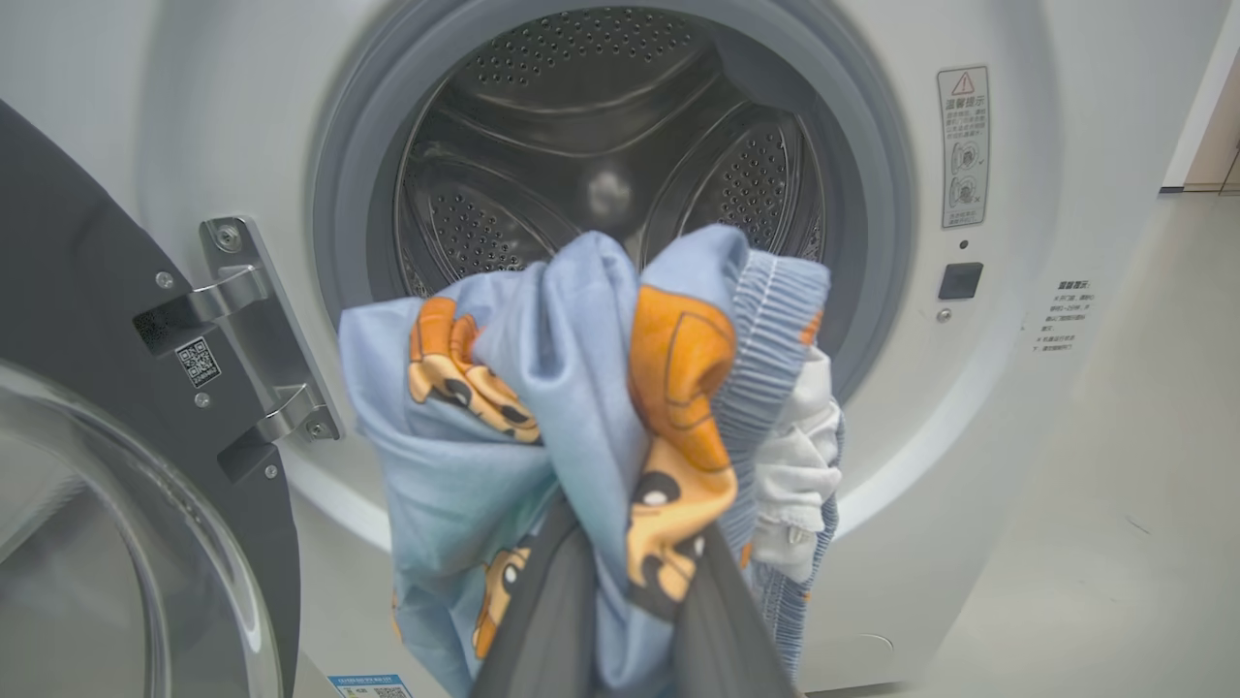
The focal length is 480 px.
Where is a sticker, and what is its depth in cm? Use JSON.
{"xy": [962, 83], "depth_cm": 22.6}
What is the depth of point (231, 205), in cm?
23.5
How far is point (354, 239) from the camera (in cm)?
24.7
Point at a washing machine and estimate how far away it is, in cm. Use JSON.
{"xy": [312, 156], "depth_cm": 22.9}
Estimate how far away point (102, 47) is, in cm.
18.6
